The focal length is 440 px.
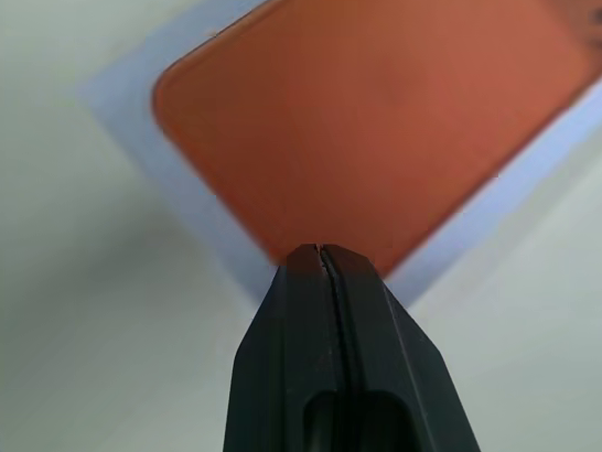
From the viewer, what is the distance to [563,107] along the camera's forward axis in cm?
13.7

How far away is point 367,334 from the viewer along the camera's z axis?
2.55 inches

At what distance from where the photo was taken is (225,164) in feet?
0.338

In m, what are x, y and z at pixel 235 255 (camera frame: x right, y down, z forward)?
(-0.016, 0.007, 0.104)

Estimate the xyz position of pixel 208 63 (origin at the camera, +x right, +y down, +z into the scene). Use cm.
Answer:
(-2.3, -4.1, 10.9)

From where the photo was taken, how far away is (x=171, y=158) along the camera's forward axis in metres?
0.115

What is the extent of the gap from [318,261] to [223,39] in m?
0.067

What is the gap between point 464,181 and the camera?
117mm

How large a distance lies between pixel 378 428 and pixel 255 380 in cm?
1.8

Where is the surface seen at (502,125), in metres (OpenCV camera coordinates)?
(0.056, -0.028, 0.124)

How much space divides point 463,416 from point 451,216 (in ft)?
0.218

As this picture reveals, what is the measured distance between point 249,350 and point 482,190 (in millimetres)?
85

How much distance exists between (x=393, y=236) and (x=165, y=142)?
2.55 inches

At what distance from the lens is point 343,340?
0.215 ft

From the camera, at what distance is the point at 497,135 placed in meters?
0.122

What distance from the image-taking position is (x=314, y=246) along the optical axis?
0.089 metres

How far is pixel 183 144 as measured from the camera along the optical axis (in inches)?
4.02
